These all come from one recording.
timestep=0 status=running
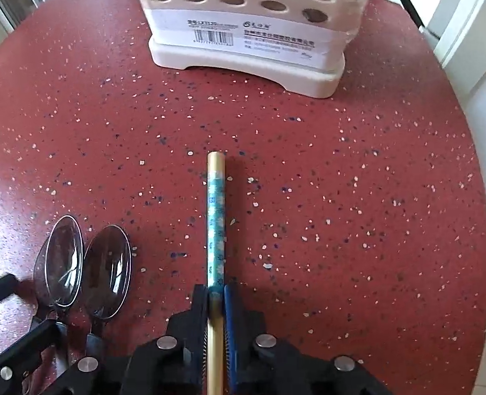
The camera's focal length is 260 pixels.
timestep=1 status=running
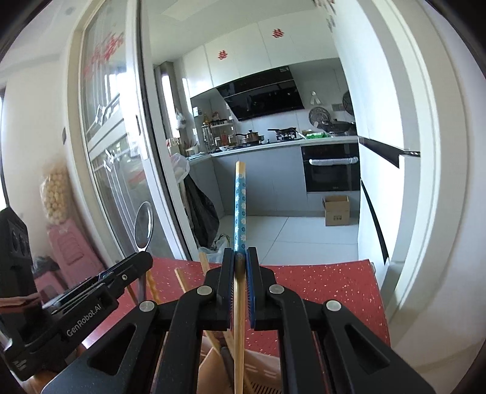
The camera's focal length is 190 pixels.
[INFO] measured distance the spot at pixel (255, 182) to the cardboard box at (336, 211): 90.6 centimeters
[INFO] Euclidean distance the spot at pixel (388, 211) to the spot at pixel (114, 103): 99.5 centimeters
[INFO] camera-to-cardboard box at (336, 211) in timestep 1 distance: 152.5 centimeters
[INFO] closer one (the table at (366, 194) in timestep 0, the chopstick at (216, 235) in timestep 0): the chopstick
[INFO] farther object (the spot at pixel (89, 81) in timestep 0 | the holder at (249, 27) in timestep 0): the spot at pixel (89, 81) in timestep 0
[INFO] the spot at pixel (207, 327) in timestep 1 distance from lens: 6.6 centimeters
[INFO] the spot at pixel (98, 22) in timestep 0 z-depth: 23.9 centimeters
